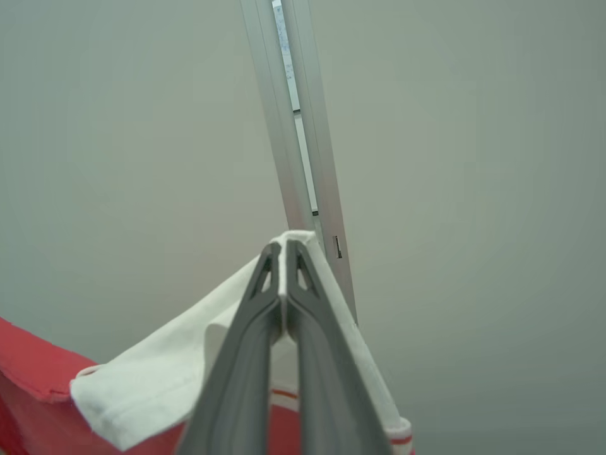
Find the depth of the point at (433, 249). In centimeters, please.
44.2

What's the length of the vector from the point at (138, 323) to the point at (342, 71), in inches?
20.6

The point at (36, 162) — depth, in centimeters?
47.3

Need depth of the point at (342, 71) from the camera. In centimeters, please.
39.8

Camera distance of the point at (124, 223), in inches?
19.1

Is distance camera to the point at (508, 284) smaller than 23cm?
no

